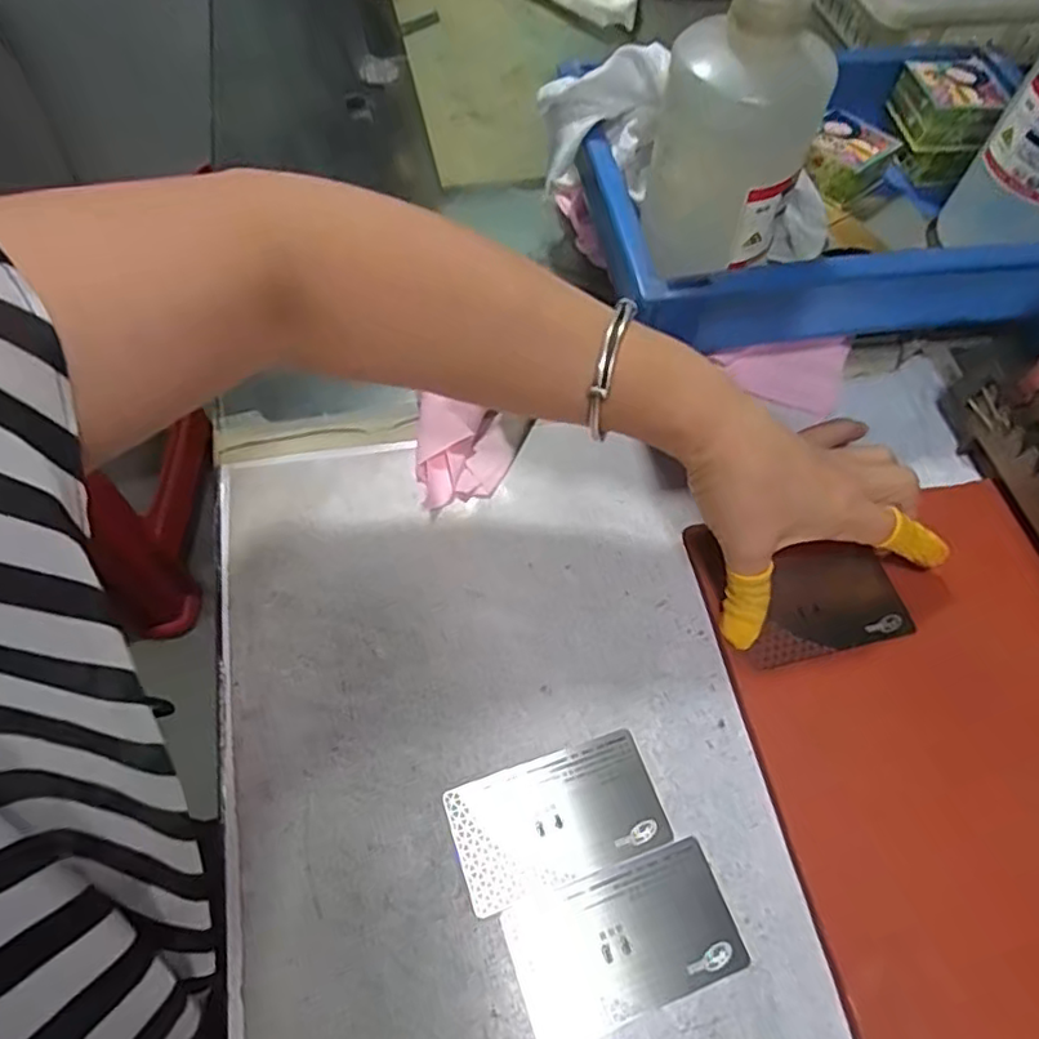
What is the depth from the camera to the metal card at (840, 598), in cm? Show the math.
Opposite edges: (745, 655), (910, 615)
Actual size across the line of sight ≈ 8.4 cm
Size in the image = √((910 − 745)² + (655 − 615)²) = 170 px
Focal length ≈ 730 px
Depth = focal length × actual size ÷ size in the image = 730 × 8.4 ÷ 170 = 36.1 cm
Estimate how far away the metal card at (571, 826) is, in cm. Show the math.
Opposite edges: (457, 857), (650, 776)
Actual size across the line of sight ≈ 8.9 cm
Size in the image = √((650 − 457)² + (857 − 776)²) = 209 px
Depth = focal length × actual size ÷ size in the image = 730 × 8.9 ÷ 209 = 31.1 cm
